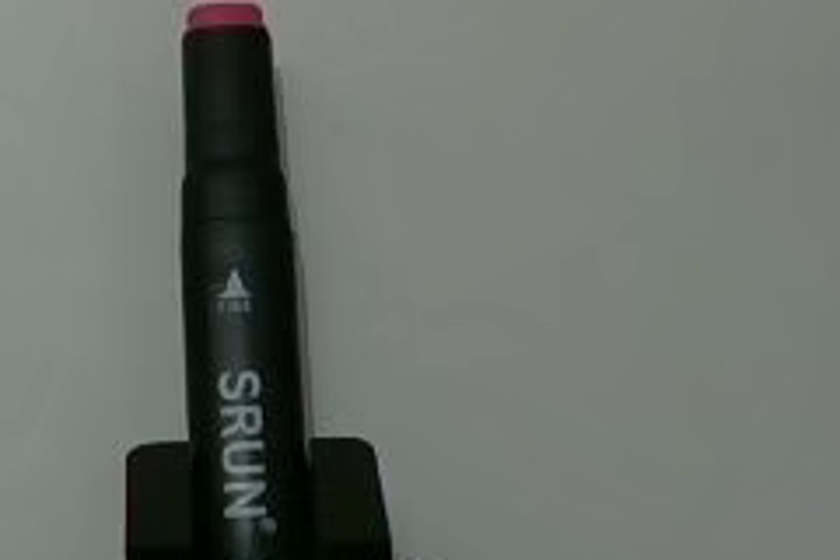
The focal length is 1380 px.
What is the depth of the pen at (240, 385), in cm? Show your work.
Physical size ≈ 1.4 cm
Opposite edges: (186, 389), (302, 381)
Size in pixels = √((302 - 186)² + (389 - 381)²) = 116 px
Distance from the camera = focal length × physical size / size in pixels = 1380 × 1.4 / 116 = 16.7 cm
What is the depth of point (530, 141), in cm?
21.8
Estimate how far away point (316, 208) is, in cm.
21.3
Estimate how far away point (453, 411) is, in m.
0.197
